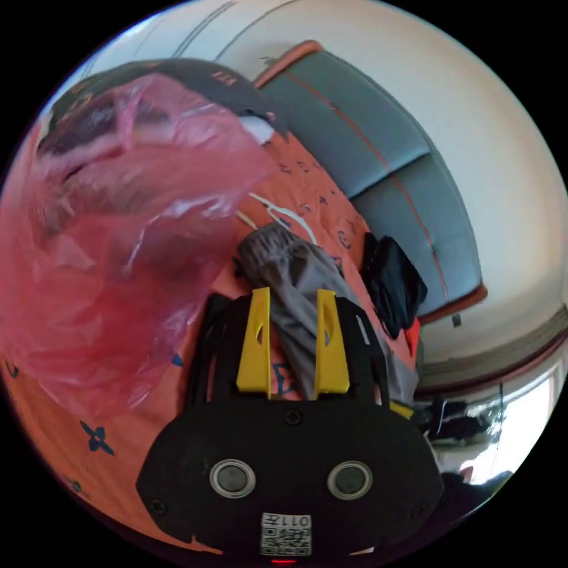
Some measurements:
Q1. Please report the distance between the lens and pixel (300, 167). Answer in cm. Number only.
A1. 61.6

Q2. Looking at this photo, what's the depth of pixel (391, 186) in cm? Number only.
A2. 73.2

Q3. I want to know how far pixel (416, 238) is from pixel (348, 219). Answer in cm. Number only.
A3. 52.5

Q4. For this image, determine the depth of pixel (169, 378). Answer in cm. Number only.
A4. 16.1

